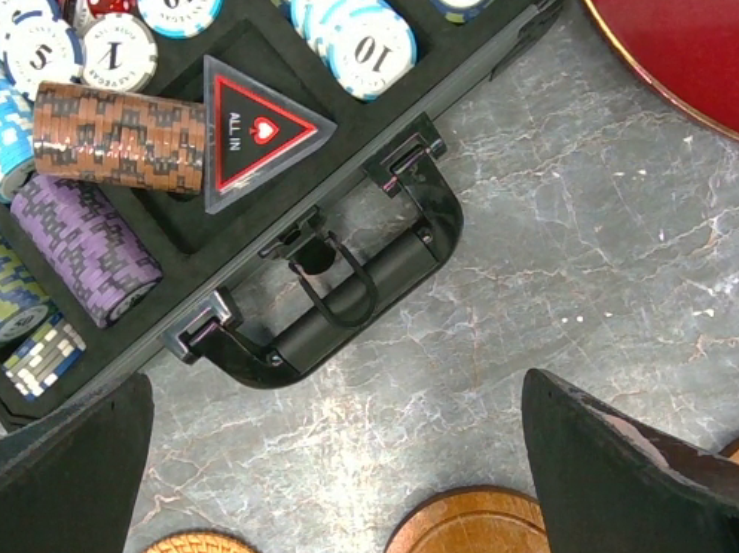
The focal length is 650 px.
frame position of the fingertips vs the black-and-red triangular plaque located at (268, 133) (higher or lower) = lower
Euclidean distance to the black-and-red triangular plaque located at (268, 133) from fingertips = 0.171 meters
